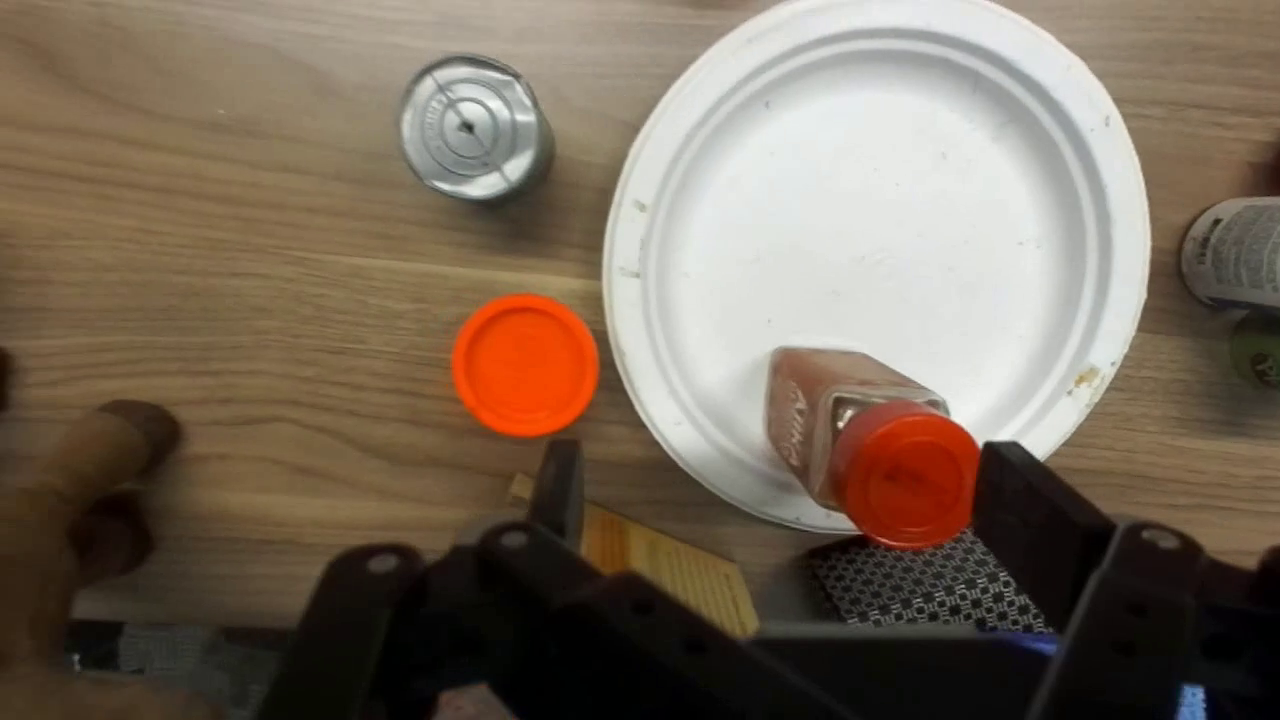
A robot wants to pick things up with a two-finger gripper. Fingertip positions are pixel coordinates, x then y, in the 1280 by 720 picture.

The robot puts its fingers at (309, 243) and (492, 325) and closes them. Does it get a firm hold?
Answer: No

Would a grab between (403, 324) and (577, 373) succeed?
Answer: No

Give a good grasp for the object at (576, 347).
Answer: [[446, 309], [618, 390]]

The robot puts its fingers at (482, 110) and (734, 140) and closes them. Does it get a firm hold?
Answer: No

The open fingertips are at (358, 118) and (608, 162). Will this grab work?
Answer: Yes

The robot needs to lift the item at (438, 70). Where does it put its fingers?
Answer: [[445, 221], [530, 50]]

